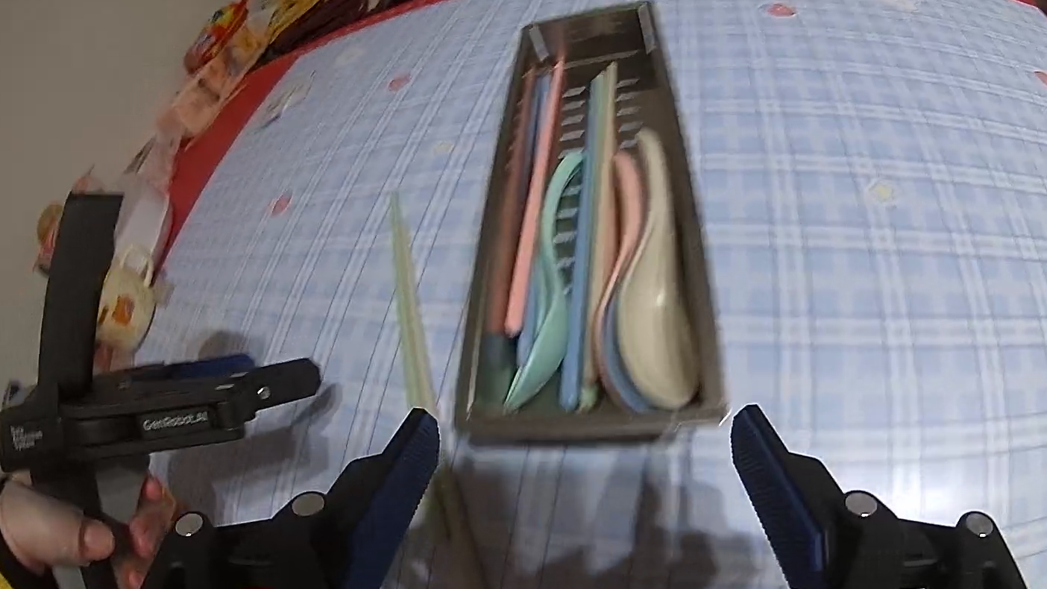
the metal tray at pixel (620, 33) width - 9.5 centimeters
